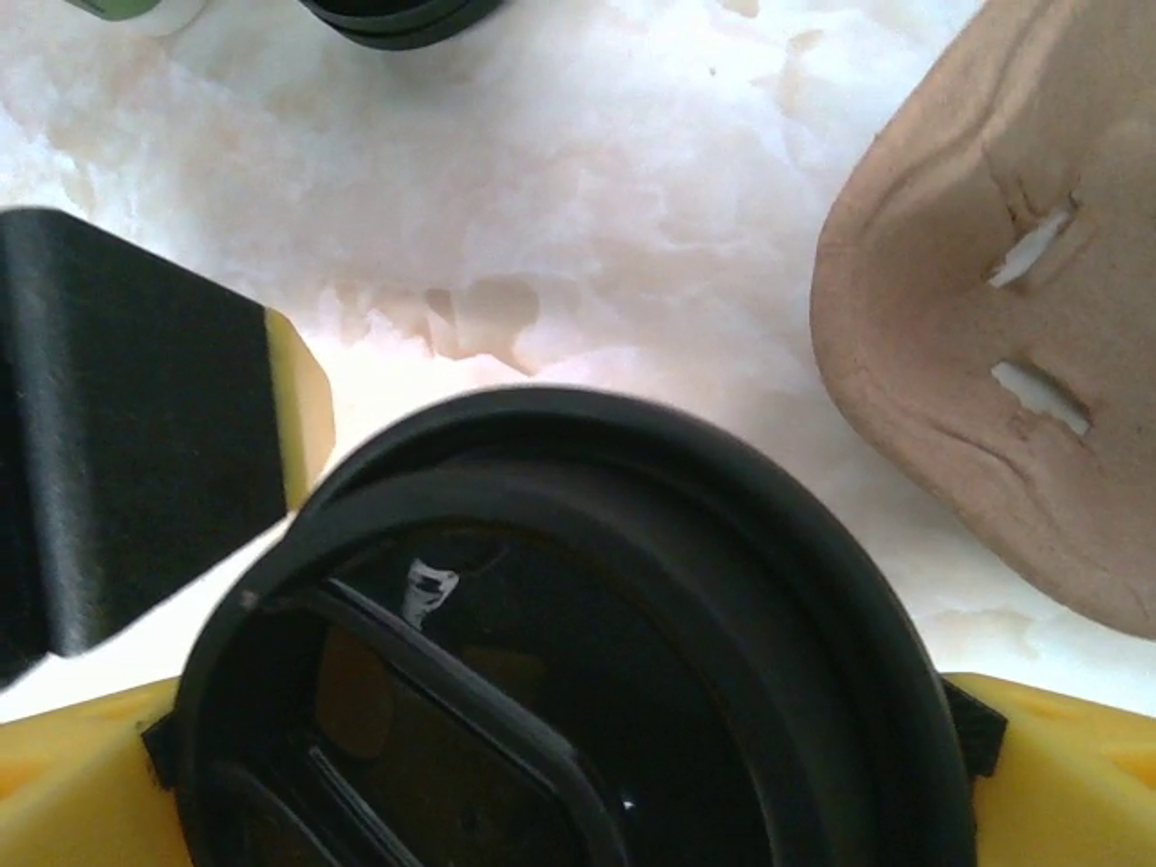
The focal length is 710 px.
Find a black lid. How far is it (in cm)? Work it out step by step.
Pixel: (560, 631)
Edge pixels: (206, 627), (911, 627)
Size in the image = 911 - 206 = 705 px
Physical size ≈ 7.3 cm
Distance from the camera = focal length · physical size / size in the image = 710 · 7.3 / 705 = 7.4 cm
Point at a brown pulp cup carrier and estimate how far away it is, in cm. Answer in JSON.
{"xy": [985, 293], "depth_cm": 15.6}
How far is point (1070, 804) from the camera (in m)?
0.066
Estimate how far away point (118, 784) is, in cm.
7.0
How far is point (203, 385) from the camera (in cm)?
10.8
